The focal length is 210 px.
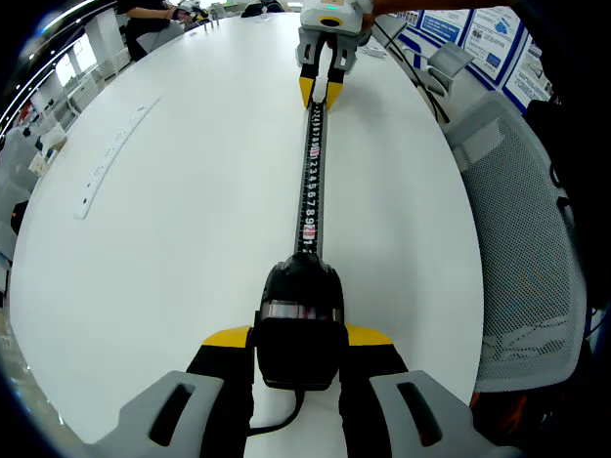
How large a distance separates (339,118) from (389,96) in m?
0.16

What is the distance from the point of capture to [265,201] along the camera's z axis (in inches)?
8.45

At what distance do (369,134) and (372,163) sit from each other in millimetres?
60

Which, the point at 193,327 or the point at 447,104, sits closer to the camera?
the point at 193,327

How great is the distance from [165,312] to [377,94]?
1.577 ft

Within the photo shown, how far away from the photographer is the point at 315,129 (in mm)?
252

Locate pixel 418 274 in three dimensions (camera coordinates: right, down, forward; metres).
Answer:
(0.122, 0.049, 0.194)

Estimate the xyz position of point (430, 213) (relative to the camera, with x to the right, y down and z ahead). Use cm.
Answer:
(15.7, -2.0, 22.5)

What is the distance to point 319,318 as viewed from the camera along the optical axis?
88 mm

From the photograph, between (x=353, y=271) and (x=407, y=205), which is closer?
(x=353, y=271)

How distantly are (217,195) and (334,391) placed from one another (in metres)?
0.23

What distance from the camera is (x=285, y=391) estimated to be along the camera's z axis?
0.460ft

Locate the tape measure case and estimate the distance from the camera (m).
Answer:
[300, 298], 0.093 m

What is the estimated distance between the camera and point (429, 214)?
224 millimetres

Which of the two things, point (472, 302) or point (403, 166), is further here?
point (403, 166)

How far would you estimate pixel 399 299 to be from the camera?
0.603 feet

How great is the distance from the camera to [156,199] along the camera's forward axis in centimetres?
20.8

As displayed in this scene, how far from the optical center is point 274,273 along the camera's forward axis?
0.10 metres
